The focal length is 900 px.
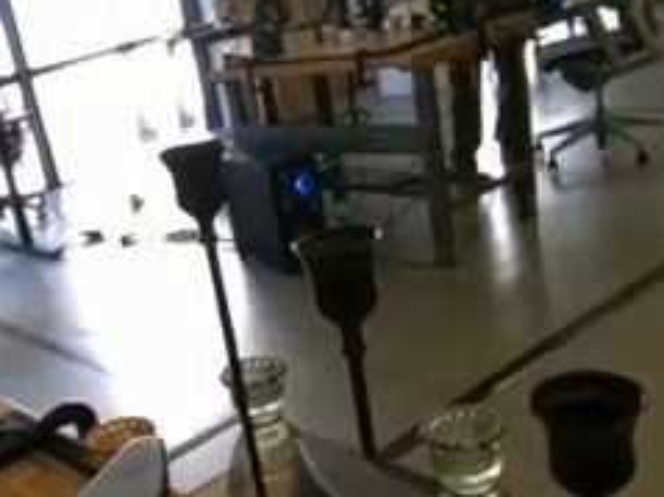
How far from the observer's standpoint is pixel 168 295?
388.3cm

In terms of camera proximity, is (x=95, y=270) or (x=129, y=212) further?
(x=129, y=212)

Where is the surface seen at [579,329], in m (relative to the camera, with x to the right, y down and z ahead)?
(0.748, 0.257, 2.968)

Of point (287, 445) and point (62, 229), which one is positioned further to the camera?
point (62, 229)

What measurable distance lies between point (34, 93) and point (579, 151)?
290.7 centimetres

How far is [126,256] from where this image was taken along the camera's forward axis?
14.838 feet

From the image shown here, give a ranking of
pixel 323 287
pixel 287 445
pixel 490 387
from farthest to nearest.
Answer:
pixel 490 387, pixel 287 445, pixel 323 287

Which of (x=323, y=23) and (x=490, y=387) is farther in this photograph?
(x=323, y=23)

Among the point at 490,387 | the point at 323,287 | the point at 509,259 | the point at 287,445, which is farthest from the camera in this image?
the point at 509,259

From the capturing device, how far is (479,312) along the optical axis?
3.207 metres

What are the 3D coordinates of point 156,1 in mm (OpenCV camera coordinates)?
(-1050, -1464, 5376)

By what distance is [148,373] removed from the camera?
3.152 m

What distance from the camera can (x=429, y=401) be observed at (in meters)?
2.670

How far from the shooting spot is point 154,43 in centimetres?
532.3

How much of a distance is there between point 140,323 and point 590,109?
253.7cm

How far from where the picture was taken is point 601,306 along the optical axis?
3.096 meters

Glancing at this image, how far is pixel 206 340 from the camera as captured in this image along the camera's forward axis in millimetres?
3350

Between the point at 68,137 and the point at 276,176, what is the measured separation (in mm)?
1877

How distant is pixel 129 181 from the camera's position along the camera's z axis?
5.203 meters

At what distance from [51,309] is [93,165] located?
1.446 meters

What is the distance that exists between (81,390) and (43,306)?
1.077m

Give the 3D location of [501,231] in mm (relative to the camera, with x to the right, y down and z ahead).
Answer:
(670, -60, 3906)

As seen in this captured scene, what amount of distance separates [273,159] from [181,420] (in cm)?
142.8
